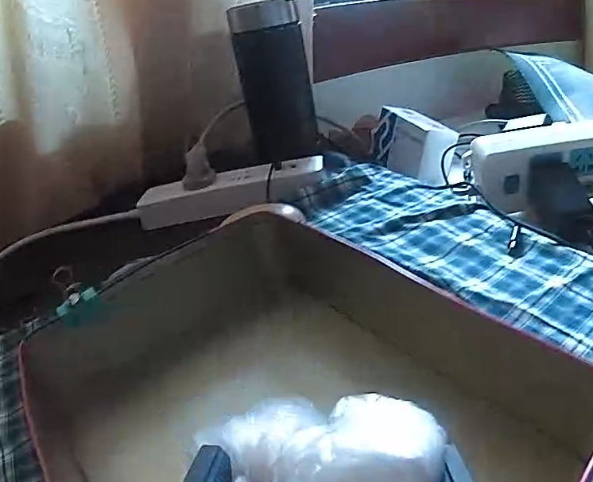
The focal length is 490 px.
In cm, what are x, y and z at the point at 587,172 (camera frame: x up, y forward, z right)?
(7.5, 40.1, 27.0)

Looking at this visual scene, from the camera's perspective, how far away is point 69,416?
251 mm

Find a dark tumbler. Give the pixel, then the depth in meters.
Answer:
(273,83), 0.461 meters

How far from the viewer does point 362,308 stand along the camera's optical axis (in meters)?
0.271

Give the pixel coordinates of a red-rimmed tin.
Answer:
[496, 318]

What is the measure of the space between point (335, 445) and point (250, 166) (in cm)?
44.5

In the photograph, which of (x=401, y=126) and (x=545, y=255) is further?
(x=401, y=126)

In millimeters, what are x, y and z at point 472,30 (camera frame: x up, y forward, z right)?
(414, 831, 322)

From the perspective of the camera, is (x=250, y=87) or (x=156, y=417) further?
(x=250, y=87)

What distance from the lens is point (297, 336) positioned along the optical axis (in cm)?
28.5

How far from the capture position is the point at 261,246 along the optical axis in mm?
319

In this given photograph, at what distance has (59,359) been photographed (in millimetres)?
253

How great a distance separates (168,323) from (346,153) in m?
0.394

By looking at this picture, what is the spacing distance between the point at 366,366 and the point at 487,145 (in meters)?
0.260

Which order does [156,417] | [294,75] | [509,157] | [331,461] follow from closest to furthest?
[331,461], [156,417], [509,157], [294,75]

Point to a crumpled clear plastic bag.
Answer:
(329, 481)

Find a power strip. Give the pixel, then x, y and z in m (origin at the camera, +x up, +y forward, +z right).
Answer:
(548,141), at (0.098, 0.395, 0.224)

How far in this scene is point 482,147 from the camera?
41.2 cm

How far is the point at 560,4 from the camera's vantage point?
0.908m

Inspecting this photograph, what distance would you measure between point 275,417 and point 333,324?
17.7 centimetres

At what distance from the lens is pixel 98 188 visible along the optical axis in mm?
564
